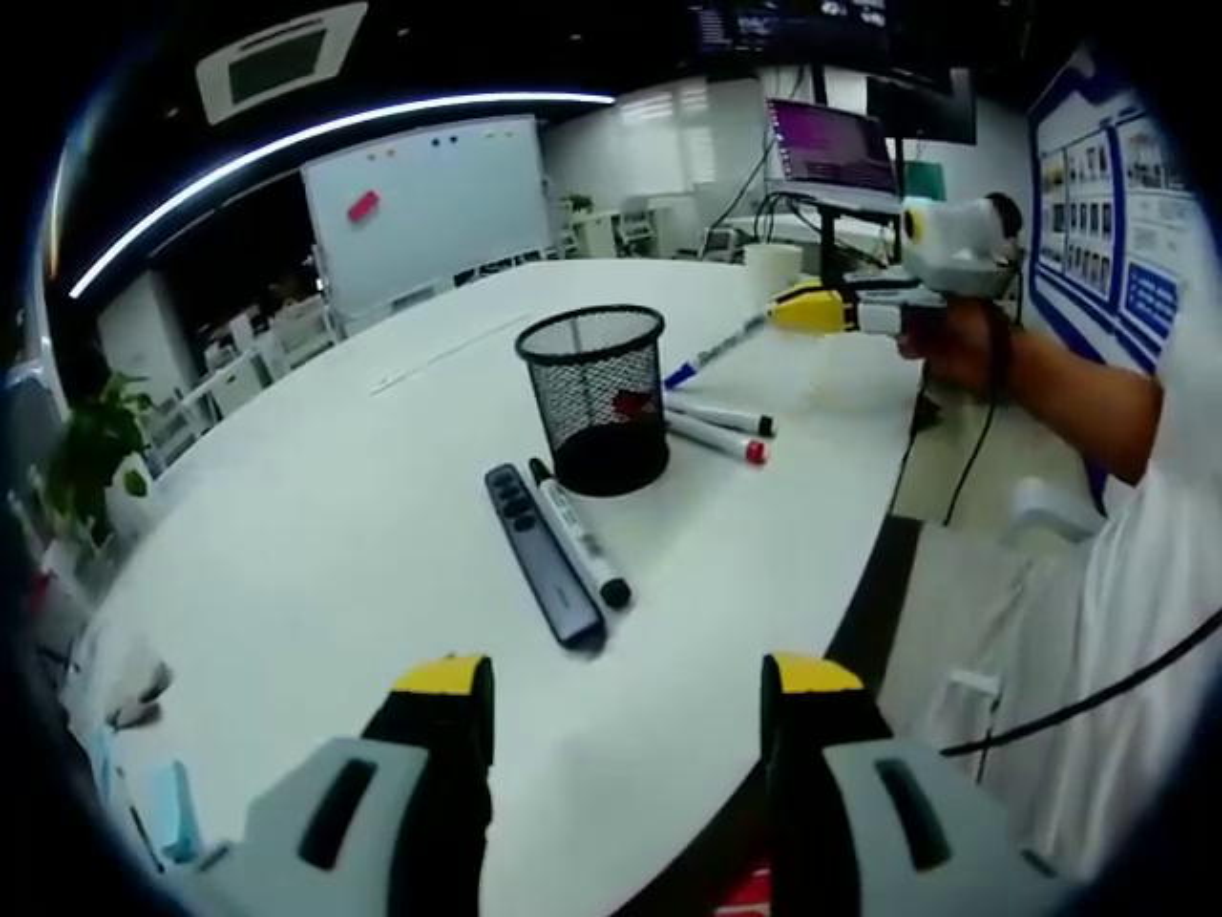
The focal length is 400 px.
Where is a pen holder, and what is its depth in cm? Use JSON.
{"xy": [592, 358], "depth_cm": 19.5}
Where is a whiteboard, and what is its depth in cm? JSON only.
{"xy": [461, 205], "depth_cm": 112.6}
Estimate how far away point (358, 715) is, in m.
0.14
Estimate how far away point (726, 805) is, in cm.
10.9
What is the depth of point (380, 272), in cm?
103.9
